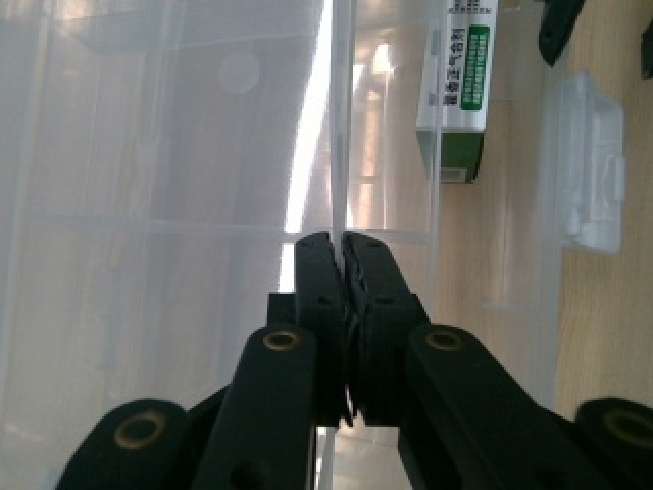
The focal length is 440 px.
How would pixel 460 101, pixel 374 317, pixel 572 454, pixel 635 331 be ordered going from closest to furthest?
pixel 572 454 → pixel 374 317 → pixel 460 101 → pixel 635 331

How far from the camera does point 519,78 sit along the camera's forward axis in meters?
0.271

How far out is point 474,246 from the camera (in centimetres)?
27.0

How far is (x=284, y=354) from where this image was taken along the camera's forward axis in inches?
2.77

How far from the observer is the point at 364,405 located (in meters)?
0.082

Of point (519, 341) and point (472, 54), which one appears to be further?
point (519, 341)

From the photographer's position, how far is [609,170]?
20.7 cm

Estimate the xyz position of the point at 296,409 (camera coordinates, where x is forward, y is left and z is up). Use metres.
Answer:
(0.059, 0.004, -0.022)

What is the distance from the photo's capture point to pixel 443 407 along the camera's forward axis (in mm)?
61

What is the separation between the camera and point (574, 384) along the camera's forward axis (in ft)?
0.823

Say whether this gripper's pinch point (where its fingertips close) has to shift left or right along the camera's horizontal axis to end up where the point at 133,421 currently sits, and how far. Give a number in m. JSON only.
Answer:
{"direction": "left", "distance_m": 0.027}

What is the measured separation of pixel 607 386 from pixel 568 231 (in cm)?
12.7

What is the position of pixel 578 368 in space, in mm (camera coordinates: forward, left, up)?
(251, -137, -67)

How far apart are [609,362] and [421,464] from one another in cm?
22.5

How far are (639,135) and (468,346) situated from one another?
0.804 ft

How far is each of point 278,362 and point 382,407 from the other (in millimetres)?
25

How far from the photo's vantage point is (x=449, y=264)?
0.273 m

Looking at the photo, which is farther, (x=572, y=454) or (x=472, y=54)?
(x=472, y=54)

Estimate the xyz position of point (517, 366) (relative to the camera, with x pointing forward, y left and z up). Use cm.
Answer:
(25.8, -10.7, -6.9)

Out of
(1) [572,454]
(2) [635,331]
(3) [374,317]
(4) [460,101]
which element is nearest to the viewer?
(1) [572,454]

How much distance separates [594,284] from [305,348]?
23.4 cm

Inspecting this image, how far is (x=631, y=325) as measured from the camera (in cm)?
24.7

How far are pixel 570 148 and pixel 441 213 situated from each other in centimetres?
10.8

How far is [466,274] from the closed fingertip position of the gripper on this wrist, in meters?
0.177

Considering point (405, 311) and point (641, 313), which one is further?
point (641, 313)

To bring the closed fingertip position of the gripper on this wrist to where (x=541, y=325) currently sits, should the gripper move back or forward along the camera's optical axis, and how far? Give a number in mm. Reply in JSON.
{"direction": "forward", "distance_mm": 144}

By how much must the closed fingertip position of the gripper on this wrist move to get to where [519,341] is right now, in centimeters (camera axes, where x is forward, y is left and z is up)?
(14.6, -10.7, -4.9)
